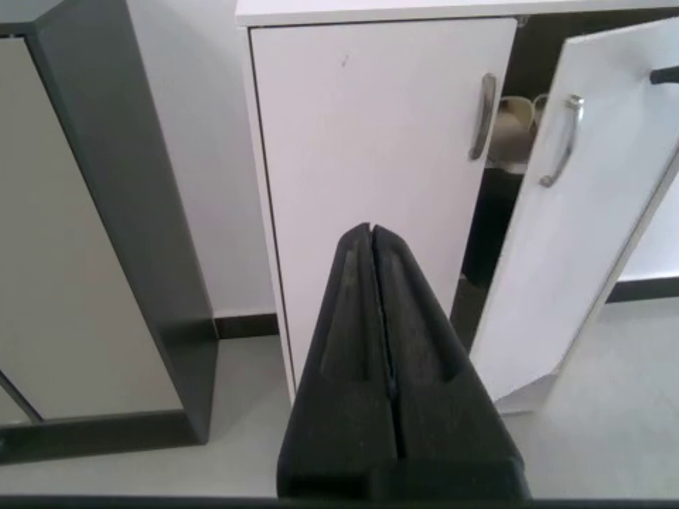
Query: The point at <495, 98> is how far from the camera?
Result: about 50.4 cm
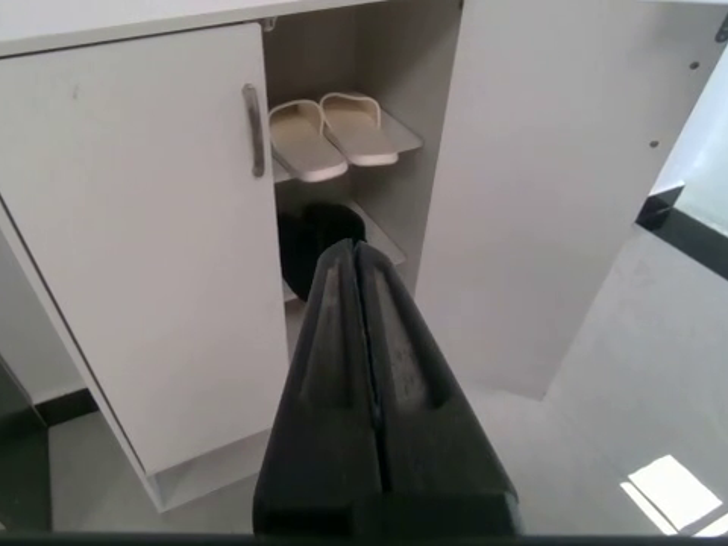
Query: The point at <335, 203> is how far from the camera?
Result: about 87.1 cm
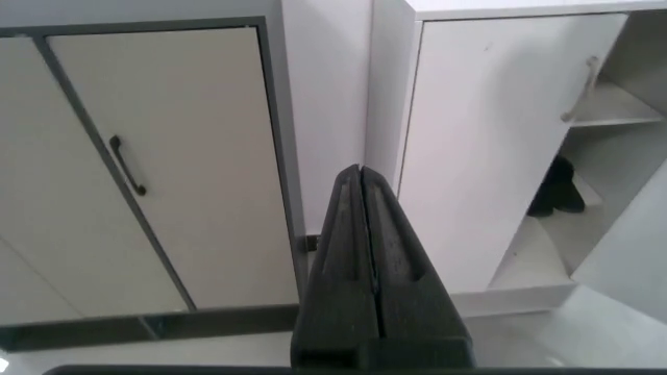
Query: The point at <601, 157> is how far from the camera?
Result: about 76.5 cm
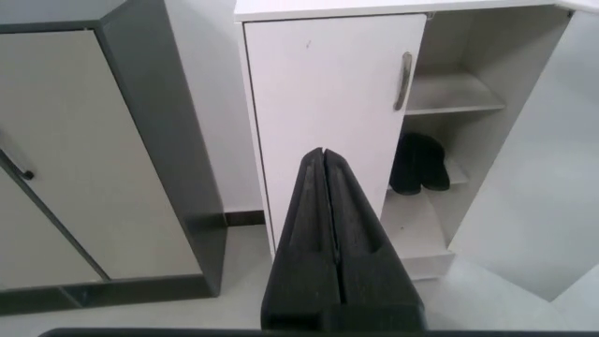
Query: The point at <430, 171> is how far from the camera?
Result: about 76.8 cm
